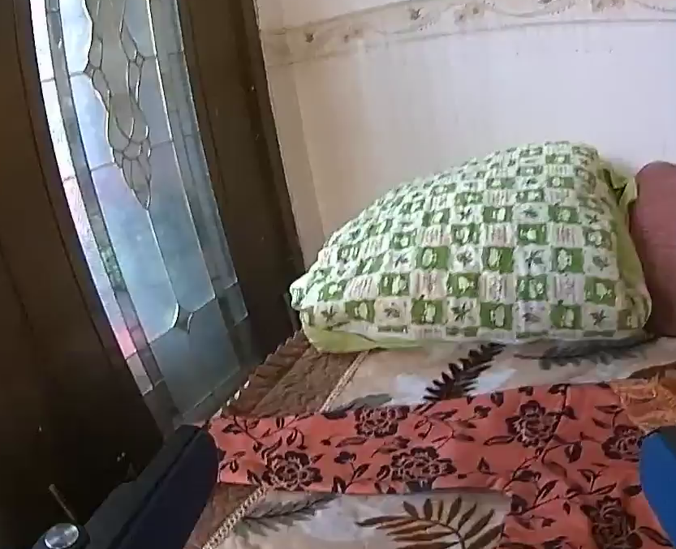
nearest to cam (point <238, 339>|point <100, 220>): point <100, 220>
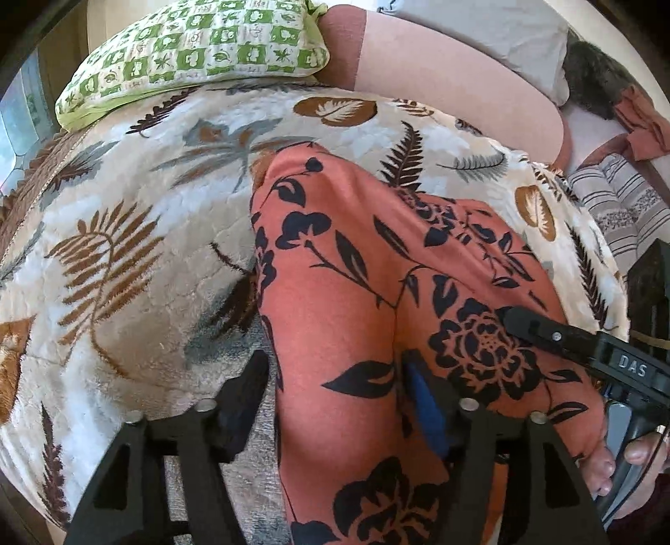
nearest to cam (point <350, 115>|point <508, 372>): point <508, 372>
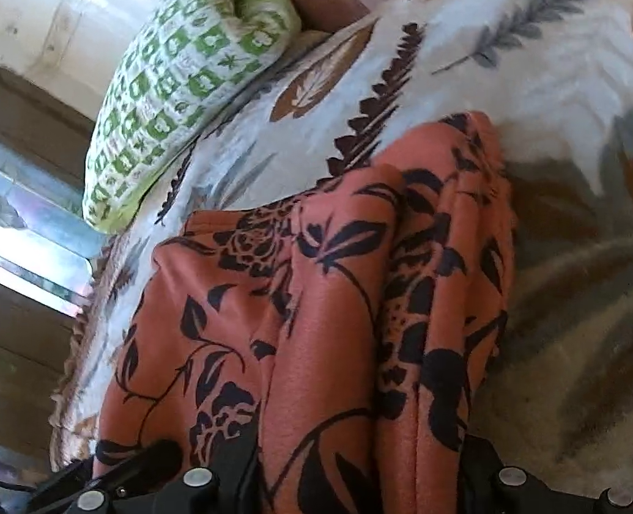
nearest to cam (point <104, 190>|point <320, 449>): point <320, 449>
